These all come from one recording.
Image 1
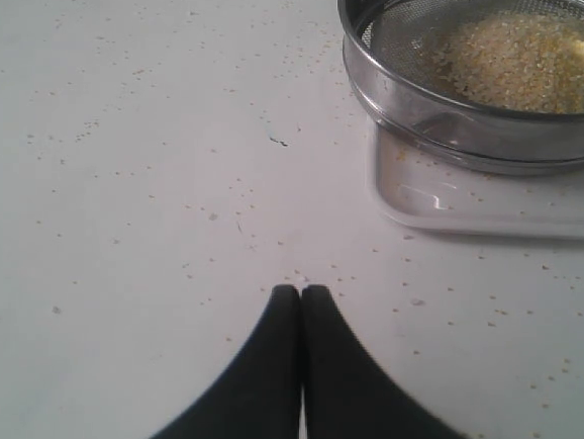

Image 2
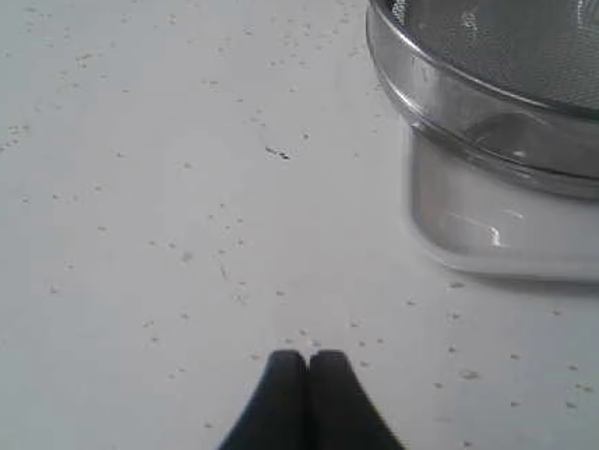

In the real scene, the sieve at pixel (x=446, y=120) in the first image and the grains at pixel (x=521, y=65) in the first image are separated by 8.5 cm, point to point.
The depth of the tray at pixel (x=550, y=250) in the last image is 27.2 cm.
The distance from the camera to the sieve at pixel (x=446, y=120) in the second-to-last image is 25.3 cm.
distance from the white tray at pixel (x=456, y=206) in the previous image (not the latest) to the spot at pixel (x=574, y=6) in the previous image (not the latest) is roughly 20.0 cm
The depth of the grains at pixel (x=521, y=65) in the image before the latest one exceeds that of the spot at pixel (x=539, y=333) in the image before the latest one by 6.6 cm.
